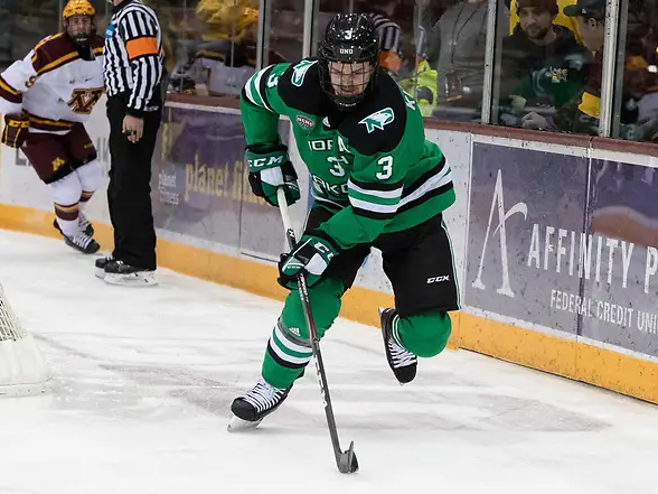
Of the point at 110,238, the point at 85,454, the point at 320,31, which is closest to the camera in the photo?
the point at 85,454

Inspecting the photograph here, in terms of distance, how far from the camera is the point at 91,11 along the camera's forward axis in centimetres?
1502

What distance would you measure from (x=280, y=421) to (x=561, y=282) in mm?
1958

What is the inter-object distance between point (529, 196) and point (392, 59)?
6.48 ft

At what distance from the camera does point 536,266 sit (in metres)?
10.6

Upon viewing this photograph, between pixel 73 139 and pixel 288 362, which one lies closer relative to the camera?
pixel 288 362

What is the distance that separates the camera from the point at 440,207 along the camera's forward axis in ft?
28.0

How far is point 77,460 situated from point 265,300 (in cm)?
601

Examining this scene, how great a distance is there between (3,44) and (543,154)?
25.0 feet

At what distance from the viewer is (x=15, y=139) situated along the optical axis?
15.4 meters

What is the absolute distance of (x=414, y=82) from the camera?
492 inches

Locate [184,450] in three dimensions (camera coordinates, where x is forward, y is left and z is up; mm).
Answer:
(7895, 380, -534)

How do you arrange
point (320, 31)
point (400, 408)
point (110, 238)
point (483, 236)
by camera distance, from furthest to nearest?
point (110, 238) → point (320, 31) → point (483, 236) → point (400, 408)

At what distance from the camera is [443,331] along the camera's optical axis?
28.5ft

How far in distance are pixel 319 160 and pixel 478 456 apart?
0.91 m

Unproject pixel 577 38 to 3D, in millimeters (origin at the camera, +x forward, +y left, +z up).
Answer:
(10772, -892, 745)

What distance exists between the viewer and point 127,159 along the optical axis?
45.4 ft

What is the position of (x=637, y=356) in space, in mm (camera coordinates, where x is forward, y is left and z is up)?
(9750, -999, -355)

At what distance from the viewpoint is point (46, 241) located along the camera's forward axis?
54.9ft

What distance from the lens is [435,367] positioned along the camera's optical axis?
1073 centimetres

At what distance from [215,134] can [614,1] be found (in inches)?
172

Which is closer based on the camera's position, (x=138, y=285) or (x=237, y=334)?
(x=237, y=334)

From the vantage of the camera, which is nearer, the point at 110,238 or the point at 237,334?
the point at 237,334
